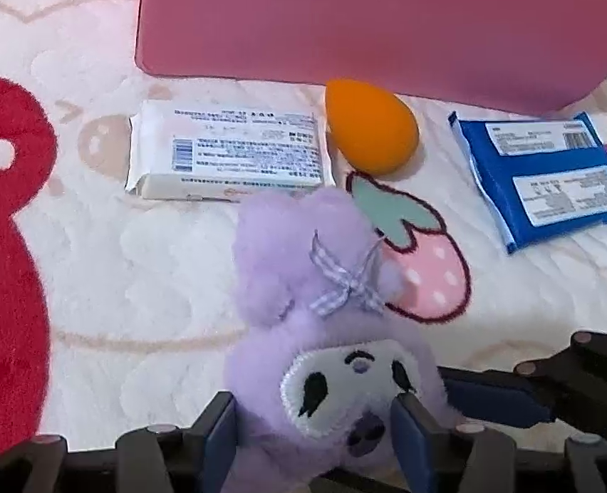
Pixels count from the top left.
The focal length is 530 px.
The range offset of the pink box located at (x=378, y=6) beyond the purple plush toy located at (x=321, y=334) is 69 millimeters.
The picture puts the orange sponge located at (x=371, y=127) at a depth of 236 millimeters.
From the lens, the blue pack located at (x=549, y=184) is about 281 millimeters away.
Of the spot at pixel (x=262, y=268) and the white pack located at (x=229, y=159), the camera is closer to the spot at pixel (x=262, y=268).
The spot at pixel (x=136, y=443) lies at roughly 94 millimeters from the camera.
